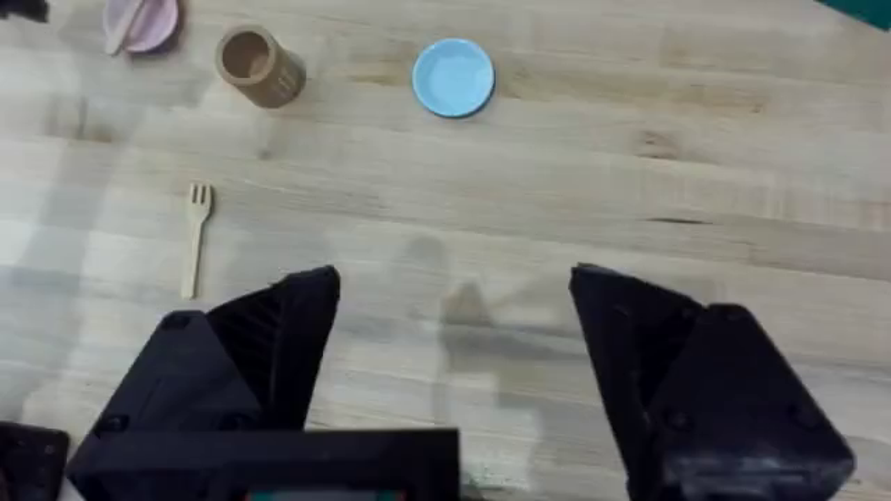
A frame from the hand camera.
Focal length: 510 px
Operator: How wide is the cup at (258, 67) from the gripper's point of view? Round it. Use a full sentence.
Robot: The estimated width of the cup at (258, 67) is 0.05 m.
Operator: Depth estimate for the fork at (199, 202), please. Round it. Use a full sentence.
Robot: The estimated depth of the fork at (199, 202) from the camera is 0.51 m.
